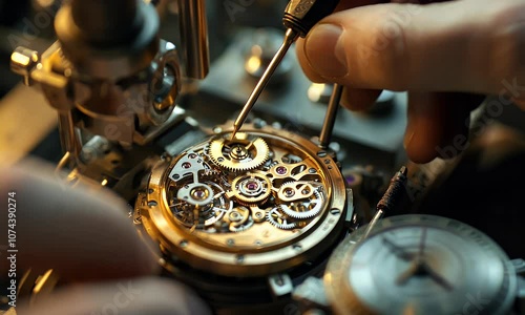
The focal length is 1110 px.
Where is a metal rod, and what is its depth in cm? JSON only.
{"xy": [265, 79], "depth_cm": 23.4}
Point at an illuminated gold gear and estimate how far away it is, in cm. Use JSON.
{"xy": [238, 152], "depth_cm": 24.1}
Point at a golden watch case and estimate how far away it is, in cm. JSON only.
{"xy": [245, 203], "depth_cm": 23.2}
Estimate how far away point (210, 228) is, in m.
0.226
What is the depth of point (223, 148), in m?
0.243
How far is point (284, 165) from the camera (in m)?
0.242
